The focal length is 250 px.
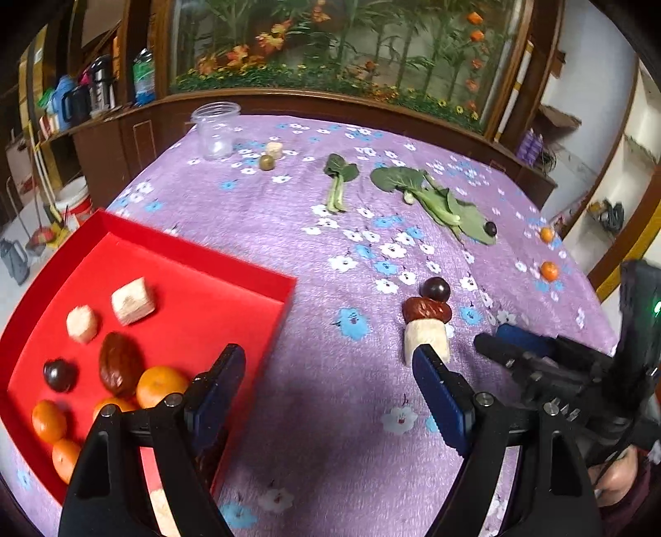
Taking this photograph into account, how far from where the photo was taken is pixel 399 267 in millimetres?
251

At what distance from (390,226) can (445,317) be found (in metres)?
0.14

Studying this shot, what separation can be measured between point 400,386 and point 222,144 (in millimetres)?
404

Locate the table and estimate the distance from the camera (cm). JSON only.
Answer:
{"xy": [288, 230], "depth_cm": 25.8}

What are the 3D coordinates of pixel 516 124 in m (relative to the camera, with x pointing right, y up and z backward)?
(1.164, 0.959, -1.036)

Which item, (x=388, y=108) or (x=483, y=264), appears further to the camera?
(x=388, y=108)

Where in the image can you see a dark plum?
(60,374)

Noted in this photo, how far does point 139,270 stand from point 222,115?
25.9 centimetres

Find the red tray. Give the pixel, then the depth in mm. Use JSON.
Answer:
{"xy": [231, 273], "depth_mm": 191}

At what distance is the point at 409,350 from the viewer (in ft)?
0.59

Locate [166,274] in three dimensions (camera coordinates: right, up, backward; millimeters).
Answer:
(-145, 4, -192)

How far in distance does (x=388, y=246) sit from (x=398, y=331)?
102 mm

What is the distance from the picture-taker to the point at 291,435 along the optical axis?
13.9 cm

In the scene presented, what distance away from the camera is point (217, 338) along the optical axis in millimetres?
170

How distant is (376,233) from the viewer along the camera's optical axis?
284mm

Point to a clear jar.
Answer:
(217, 130)

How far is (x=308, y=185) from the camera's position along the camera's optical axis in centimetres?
32.6

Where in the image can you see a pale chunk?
(425,340)

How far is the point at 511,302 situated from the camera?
0.25 m

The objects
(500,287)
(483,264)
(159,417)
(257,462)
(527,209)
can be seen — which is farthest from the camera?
(527,209)

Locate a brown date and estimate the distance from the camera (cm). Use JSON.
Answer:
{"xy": [120, 368], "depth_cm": 11.0}

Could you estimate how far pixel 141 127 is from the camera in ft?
2.84

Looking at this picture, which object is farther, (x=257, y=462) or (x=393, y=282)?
(x=393, y=282)
